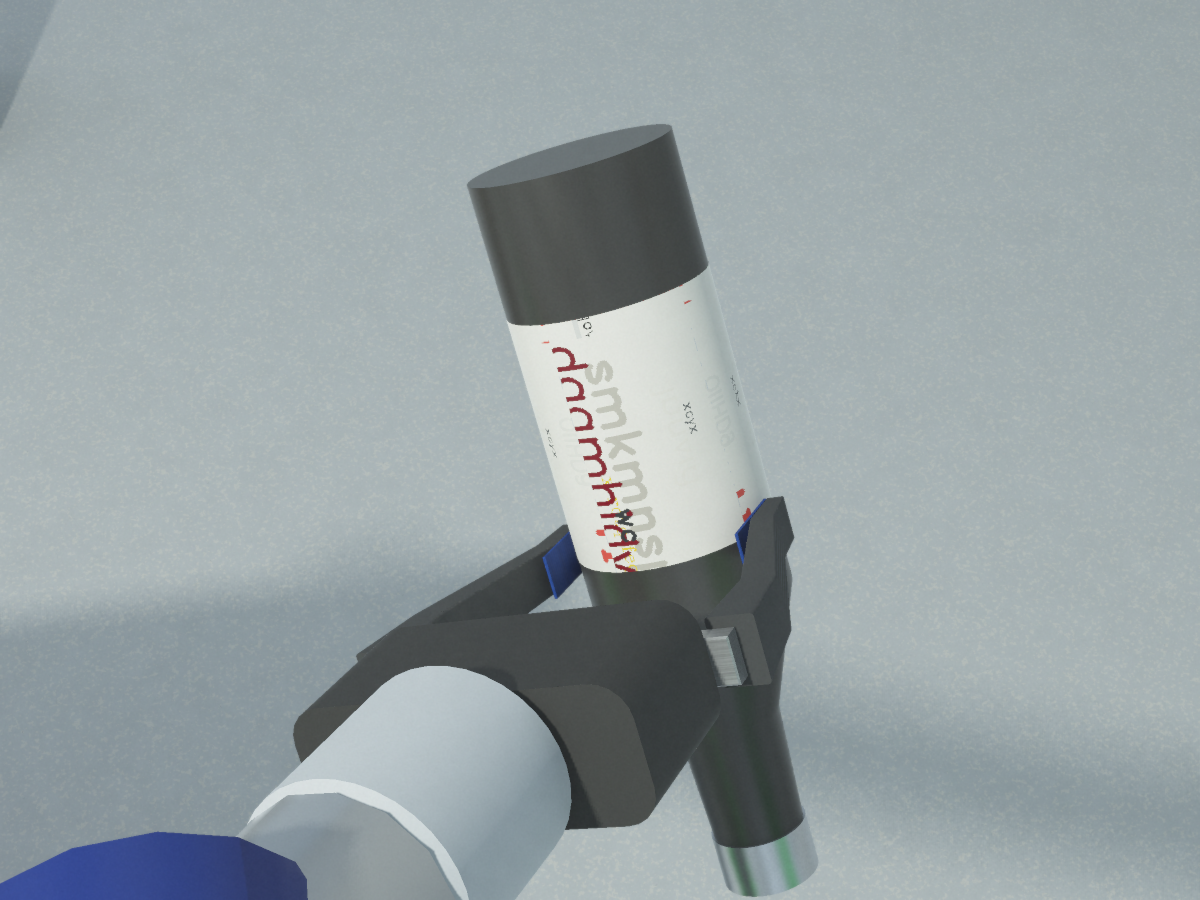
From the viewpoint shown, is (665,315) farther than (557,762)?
Yes

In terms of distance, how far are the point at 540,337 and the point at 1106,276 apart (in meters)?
1.984

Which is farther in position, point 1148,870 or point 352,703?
point 1148,870

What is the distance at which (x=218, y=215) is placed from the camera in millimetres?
2464

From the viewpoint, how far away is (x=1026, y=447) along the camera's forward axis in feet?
7.299

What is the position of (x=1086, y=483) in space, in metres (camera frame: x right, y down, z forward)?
(0.531, 0.037, 2.189)

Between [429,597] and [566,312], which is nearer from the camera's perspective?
[566,312]

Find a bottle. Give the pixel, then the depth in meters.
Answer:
[647, 434], 0.555 meters

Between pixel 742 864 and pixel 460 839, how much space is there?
0.696 ft

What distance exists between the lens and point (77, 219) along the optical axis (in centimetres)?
245.2

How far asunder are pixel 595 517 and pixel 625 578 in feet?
0.064

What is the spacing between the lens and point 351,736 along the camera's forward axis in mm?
435

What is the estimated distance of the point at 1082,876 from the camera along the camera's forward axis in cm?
184.5

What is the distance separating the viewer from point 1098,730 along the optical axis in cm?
196.0

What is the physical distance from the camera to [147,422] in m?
2.216

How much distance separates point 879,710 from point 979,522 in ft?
0.927

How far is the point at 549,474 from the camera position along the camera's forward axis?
7.144 feet

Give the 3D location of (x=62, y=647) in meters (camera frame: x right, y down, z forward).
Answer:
(-0.535, 0.197, 1.997)
